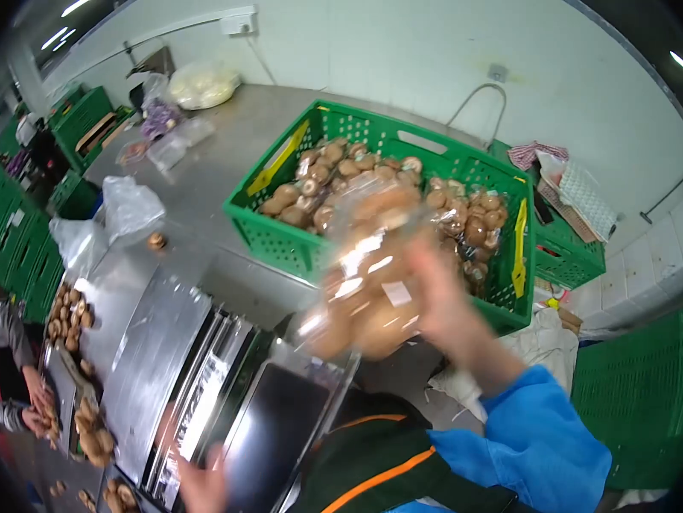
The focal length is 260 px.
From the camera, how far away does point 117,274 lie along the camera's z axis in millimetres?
654

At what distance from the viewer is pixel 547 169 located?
2.319 feet

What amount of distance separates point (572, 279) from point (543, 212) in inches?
16.37

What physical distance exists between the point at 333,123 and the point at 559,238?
87.8 cm

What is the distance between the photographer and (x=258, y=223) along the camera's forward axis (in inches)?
18.44

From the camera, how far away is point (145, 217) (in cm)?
69.2

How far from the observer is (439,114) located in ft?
3.03

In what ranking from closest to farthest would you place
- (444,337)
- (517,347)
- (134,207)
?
(444,337)
(134,207)
(517,347)

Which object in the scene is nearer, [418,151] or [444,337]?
[444,337]

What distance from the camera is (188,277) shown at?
0.63 metres

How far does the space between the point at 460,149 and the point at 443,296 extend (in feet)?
1.57

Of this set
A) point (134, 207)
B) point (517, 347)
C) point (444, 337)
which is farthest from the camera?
point (517, 347)

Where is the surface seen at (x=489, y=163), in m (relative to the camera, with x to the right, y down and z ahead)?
(0.375, -0.235, 0.559)

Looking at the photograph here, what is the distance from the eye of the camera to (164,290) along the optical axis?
437 mm

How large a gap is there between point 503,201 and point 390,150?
344 mm

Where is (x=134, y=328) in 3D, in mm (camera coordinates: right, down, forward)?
(-429, 150, 401)

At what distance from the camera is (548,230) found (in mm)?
711

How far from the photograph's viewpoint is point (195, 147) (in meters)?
0.83

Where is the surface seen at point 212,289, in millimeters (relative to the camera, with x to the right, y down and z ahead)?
(-335, 86, 622)

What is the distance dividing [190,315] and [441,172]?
708 millimetres

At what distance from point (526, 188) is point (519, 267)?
0.754 feet

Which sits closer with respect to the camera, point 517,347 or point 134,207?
point 134,207
